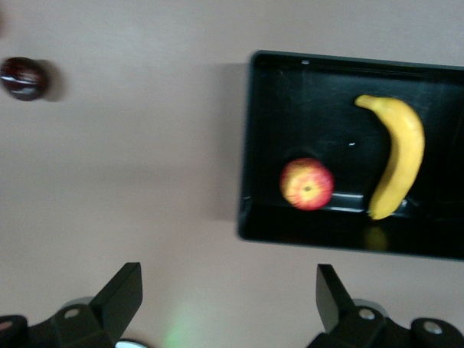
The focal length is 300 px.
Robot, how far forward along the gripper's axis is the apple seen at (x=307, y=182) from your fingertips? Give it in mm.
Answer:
246 mm
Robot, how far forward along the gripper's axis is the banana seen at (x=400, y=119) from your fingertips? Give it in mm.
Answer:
245 mm
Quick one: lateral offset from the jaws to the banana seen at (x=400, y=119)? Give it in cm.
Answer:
Right 21.7 cm
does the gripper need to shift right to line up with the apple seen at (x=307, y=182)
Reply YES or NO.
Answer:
YES
